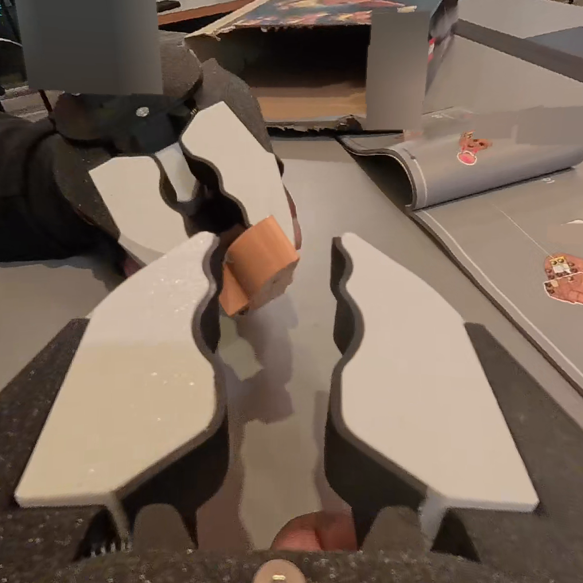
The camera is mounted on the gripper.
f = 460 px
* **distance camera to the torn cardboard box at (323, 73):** 58.1cm
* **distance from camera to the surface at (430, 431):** 7.4cm
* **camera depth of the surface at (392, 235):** 30.9cm
